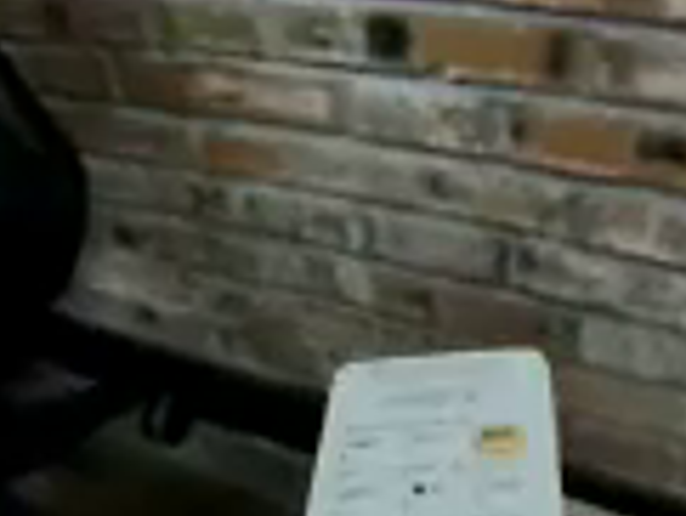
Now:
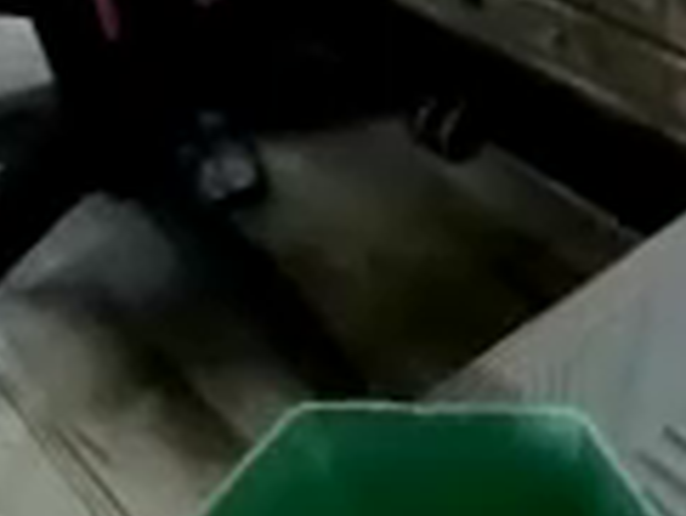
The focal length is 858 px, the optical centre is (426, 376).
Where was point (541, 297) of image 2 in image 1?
out of view
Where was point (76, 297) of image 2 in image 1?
out of view
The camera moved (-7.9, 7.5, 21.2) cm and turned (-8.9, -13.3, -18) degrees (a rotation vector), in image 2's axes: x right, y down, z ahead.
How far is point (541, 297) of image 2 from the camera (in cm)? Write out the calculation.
In image 1: out of view, so can't triangulate
Estimated depth ≈ 71.3 cm
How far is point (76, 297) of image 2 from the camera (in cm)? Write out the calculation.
In image 1: out of view, so can't triangulate
Estimated depth ≈ 73.7 cm
